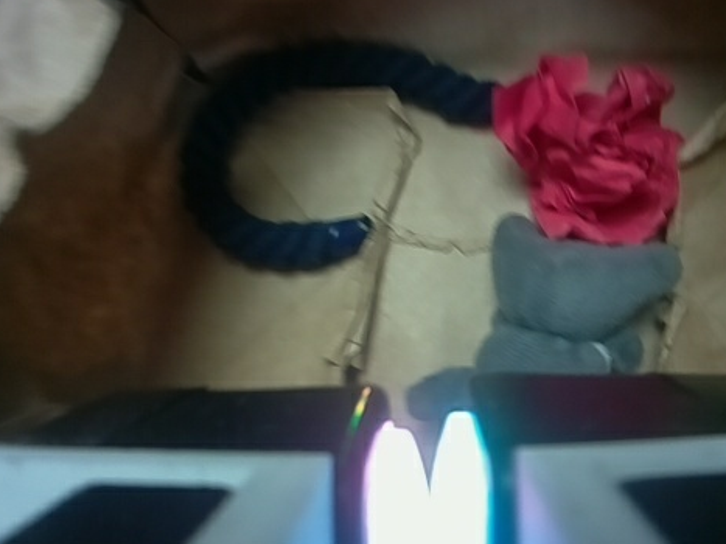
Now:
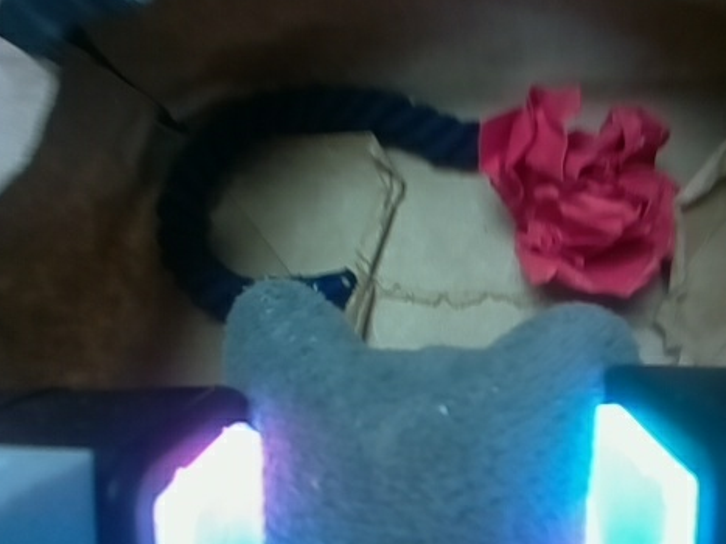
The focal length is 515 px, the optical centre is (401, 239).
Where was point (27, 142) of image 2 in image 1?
[83, 71]
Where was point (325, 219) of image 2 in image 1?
[343, 169]
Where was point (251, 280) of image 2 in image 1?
[271, 223]
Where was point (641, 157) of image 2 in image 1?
[647, 114]
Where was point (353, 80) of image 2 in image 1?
[373, 35]
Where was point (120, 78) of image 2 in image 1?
[151, 23]
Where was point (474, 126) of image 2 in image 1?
[489, 86]
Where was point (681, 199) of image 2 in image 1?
[680, 159]
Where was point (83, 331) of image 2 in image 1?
[107, 269]
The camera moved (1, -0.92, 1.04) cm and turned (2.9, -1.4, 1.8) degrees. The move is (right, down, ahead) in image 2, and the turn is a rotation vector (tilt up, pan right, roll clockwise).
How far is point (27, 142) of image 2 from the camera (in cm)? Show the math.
Same point in image 1: (83, 71)
Lens distortion: too large to triangulate
Estimated depth: about 10.5 cm
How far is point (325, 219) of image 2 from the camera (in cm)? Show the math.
Same point in image 1: (343, 169)
Lens distortion: small
Corrected for the turn = (343, 169) rotated by (-2.9, 1.4, -1.8) degrees = (354, 197)
Shift in x = 354 - 325 = 29 px
Pixels from centre = 354 - 401 = -47 px
Depth = (focal length * move right - pixels from centre * move ahead) / shift = (515 * 1 - (-47) * 1.04) / 29 = (515 - (-48.88)) / 29 = 563.88 / 29 = 19.4 cm
